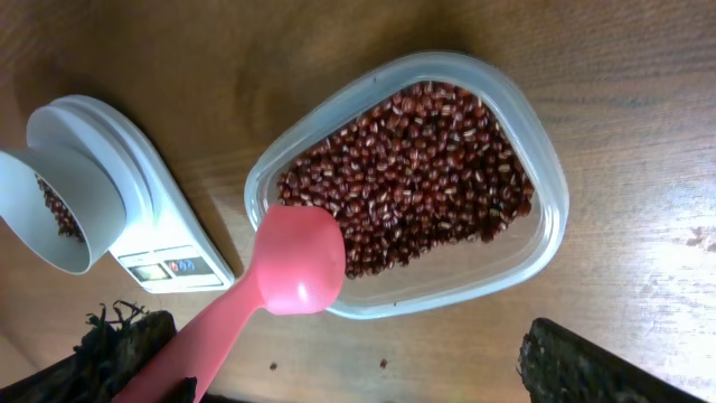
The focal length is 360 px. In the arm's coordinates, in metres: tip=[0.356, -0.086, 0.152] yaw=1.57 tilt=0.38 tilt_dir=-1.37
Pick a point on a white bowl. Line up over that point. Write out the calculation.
White bowl: pixel (78, 180)
Where the gripper would land: (441, 161)
Offset right in the picture ~ -0.282 m
Offset up in the picture ~ -0.050 m
Picture right, in the arm's axes = (cos(yaw), sin(yaw)) = (cos(1.57), sin(1.57)) = (0.001, 1.000)
Picture up, in the arm's axes = (-sin(yaw), cos(yaw)) = (-1.000, 0.001)
Move = offset right * picture right + offset up * picture up = -0.282 * (0.001, 1.000) + (-0.050) * (-1.000, 0.001) = (0.050, -0.282) m
Target = tip + move = (0.356, -0.086) + (0.050, -0.282) = (0.406, -0.368) m
Distance to move = sqrt(0.050**2 + (-0.282)**2) = 0.286 m
Lined up already (within 0.02 m)? 0.286 >= 0.02, so no
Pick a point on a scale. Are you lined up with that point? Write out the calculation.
Scale: pixel (162, 250)
Where the gripper would land: (441, 161)
Offset right in the picture ~ -0.271 m
Offset up in the picture ~ -0.148 m
Picture right, in the arm's axes = (cos(yaw), sin(yaw)) = (cos(1.57), sin(1.57)) = (0.001, 1.000)
Picture up, in the arm's axes = (-sin(yaw), cos(yaw)) = (-1.000, 0.001)
Move = offset right * picture right + offset up * picture up = -0.271 * (0.001, 1.000) + (-0.148) * (-1.000, 0.001) = (0.148, -0.271) m
Target = tip + move = (0.356, -0.086) + (0.148, -0.271) = (0.504, -0.357) m
Distance to move = sqrt(0.148**2 + (-0.271)**2) = 0.309 m
Lined up (within 0.02 m)? 0.309 >= 0.02, so no
